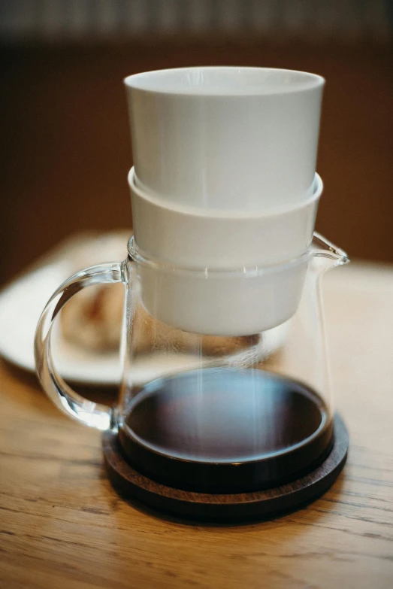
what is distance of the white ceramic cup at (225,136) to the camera ~33.4 cm
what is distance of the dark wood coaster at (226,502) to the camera ~37.5 cm
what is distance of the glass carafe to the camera ~42.1 cm
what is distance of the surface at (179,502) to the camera ~37.9 cm
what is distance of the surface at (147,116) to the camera ~34.4 cm
